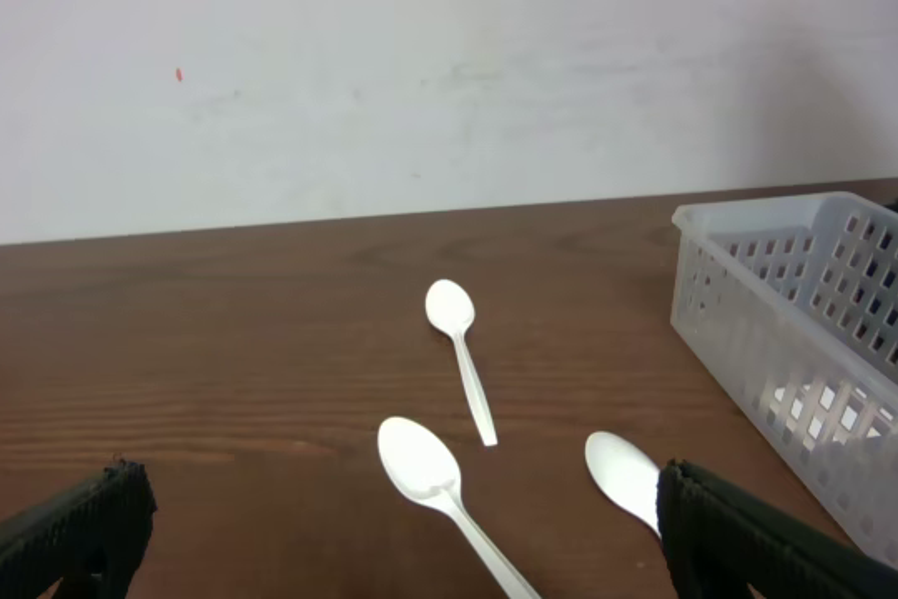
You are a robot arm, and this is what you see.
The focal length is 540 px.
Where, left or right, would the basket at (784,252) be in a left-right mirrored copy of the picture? Left
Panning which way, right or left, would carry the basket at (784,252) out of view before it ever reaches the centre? Left
